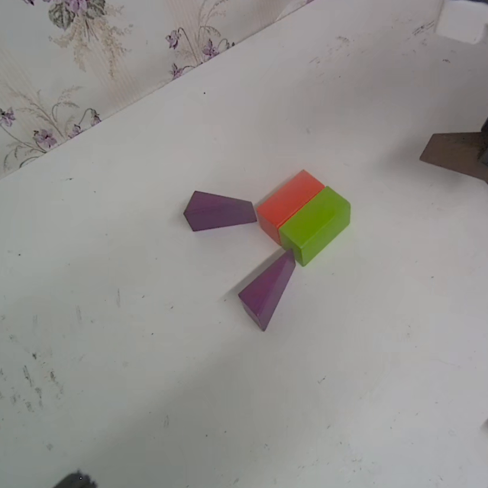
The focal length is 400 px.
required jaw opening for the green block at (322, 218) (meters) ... 0.037
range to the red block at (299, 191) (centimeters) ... 35.8
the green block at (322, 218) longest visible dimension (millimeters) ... 63
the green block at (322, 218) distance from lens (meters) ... 0.341
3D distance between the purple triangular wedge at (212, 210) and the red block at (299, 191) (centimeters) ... 8.0
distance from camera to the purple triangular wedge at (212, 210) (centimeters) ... 36.2
